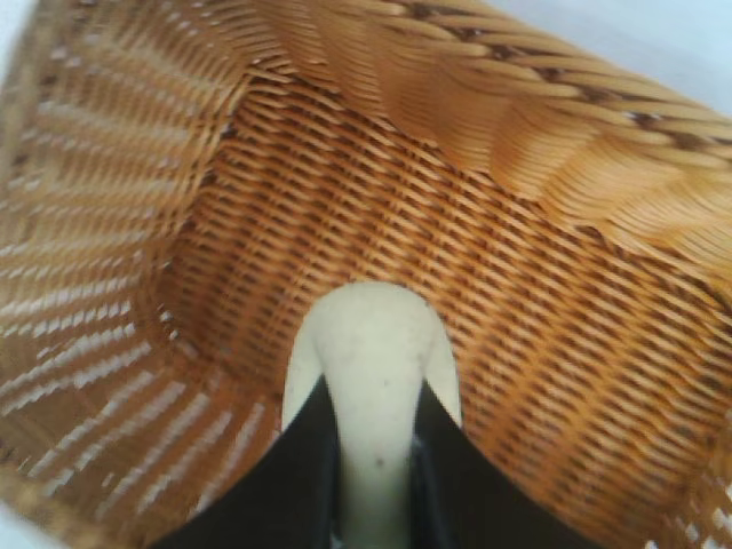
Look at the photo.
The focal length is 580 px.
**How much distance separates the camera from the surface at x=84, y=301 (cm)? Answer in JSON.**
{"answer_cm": 21.2}

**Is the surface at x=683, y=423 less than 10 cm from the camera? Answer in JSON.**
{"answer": false}

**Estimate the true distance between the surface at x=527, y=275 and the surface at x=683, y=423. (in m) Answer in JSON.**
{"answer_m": 0.078}

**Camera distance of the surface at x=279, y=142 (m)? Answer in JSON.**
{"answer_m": 0.225}

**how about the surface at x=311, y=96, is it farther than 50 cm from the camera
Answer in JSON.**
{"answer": false}

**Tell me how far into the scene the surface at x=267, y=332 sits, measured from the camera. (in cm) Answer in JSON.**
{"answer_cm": 23.5}

